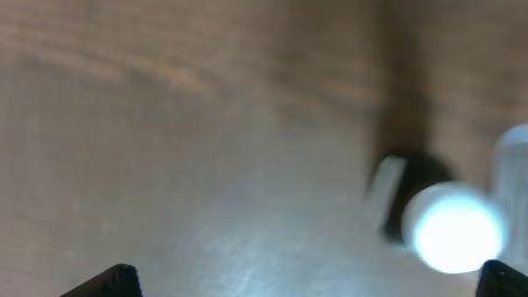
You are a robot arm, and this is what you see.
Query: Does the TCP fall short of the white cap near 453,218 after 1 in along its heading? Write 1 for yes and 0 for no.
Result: 1
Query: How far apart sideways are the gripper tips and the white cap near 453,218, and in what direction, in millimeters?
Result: right: 54
